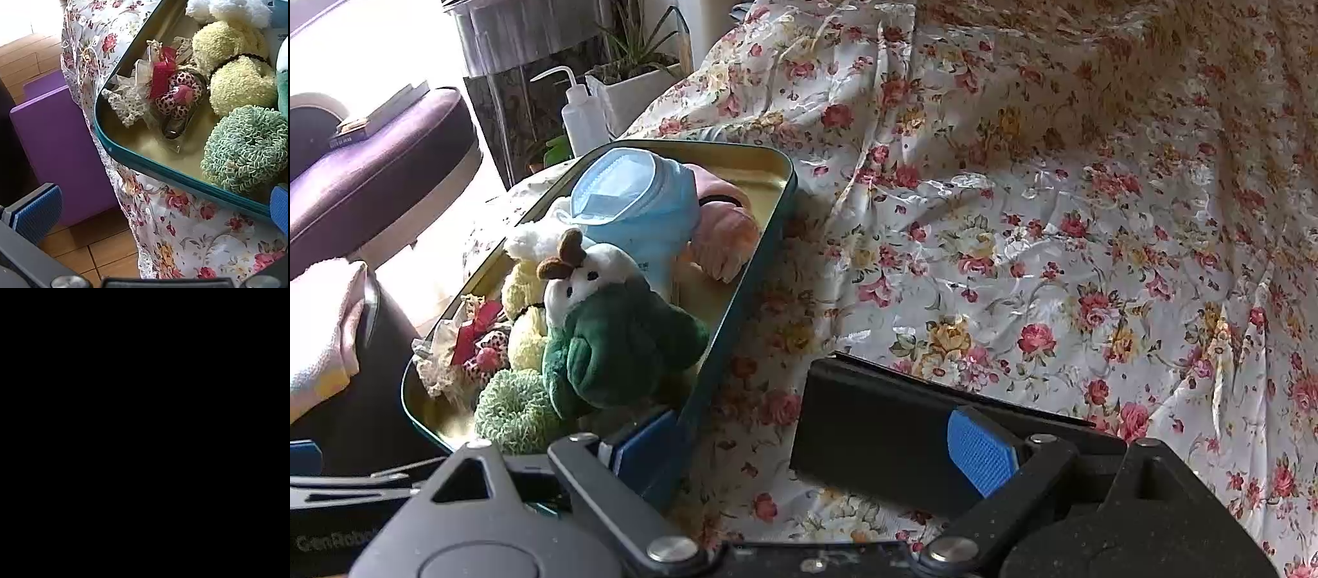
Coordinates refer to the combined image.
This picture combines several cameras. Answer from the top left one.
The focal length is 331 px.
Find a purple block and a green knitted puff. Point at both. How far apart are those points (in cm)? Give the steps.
Purple block: at (59, 140), depth ≈ 51.1 cm
Green knitted puff: at (247, 149), depth ≈ 19.0 cm
Offset across the image ≈ 22.3 cm
Depth offset = 51.1 - 19.0 = 32.1 cm
Distance = √(offset across the image² + depth offset²) = √(22.3² + 32.1²) = 39.1 cm
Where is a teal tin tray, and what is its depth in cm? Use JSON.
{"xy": [152, 147], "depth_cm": 24.7}
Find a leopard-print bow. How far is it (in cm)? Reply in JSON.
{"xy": [178, 92], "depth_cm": 24.7}
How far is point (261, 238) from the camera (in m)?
0.211
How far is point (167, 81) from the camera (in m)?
0.251
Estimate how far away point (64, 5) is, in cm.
99.1
